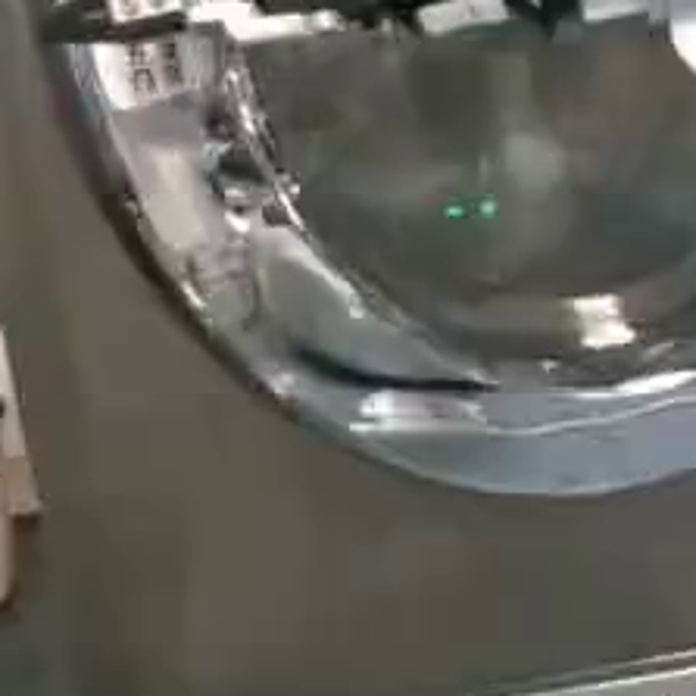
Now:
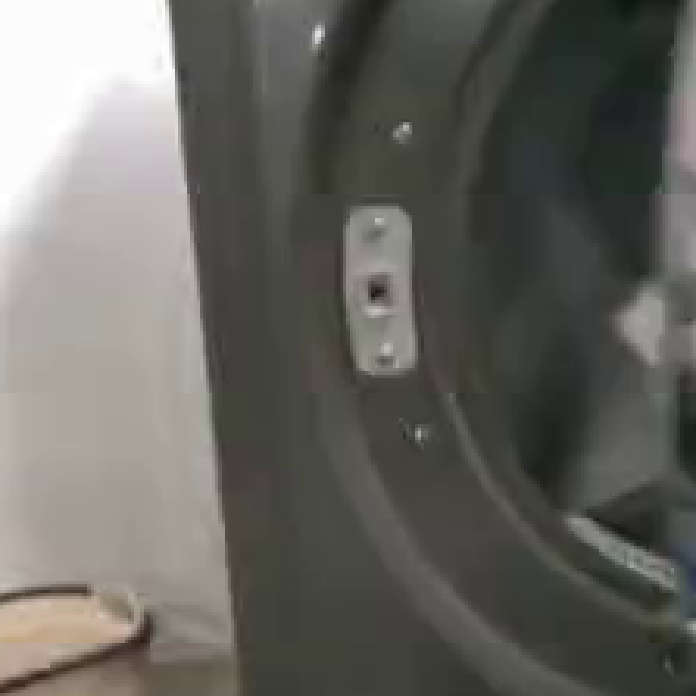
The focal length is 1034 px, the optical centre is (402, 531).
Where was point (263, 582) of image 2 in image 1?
[26, 306]
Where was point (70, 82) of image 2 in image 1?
out of view
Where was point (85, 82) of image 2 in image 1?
out of view
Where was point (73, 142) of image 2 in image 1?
out of view
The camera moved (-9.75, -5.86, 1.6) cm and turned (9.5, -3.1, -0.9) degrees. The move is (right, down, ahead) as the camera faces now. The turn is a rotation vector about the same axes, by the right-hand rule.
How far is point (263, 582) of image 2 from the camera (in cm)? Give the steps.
In image 1: (26, 306)
Lens distortion: small
Without the rotation = (26, 306) rotated by (-9.5, 3.1, 0.9) degrees = (98, 478)
Parallax in x = 98 - 263 = -165 px
Pixels from centre = 98 - 402 = -304 px
Depth = (focal length × move right - pixels from centre × move ahead) / parallax = (1034 × (-9.75) - (-304) × 1.6) / (-165) = (-10081.5 - (-486.4)) / (-165) = -9595.1 / (-165) = 58.2 cm
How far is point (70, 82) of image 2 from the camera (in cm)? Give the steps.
In image 1: out of view, so can't triangulate
Estimated depth ≈ 128.7 cm
